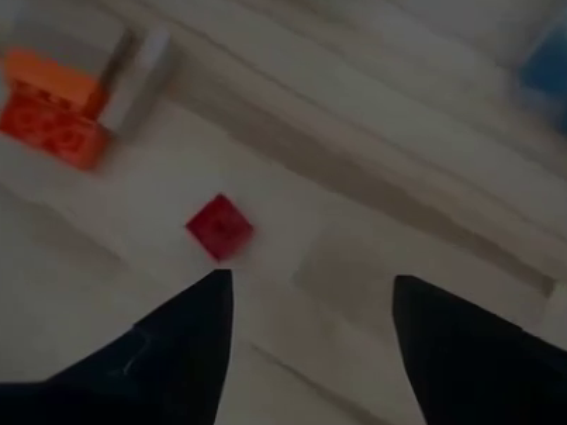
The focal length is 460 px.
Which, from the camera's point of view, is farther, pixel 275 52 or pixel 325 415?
pixel 275 52

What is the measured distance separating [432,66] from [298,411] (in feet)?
0.83

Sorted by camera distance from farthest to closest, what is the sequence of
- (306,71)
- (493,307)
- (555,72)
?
1. (306,71)
2. (493,307)
3. (555,72)

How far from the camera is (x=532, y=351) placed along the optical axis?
6.8 centimetres

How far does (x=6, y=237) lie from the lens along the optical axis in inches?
12.09

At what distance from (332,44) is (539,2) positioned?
0.15 metres

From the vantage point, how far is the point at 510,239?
0.31 meters

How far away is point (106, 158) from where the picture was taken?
314 mm

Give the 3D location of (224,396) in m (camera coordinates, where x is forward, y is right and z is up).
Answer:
(0.293, -0.038, -0.118)

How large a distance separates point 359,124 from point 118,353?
0.907 ft

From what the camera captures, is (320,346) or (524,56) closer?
(320,346)

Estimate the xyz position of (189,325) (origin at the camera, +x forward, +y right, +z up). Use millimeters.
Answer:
(75, -15, -19)

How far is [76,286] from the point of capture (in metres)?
0.30

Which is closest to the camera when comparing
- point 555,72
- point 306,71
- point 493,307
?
point 555,72

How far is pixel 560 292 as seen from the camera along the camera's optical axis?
0.988 ft

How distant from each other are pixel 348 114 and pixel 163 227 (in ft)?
0.49

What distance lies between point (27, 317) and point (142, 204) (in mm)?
107

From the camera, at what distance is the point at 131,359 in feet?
0.21

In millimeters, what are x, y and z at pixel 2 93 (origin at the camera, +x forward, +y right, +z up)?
(321, -202, 85)

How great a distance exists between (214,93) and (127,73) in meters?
0.06

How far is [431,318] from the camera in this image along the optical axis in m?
0.09

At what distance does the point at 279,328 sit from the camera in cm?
29.9
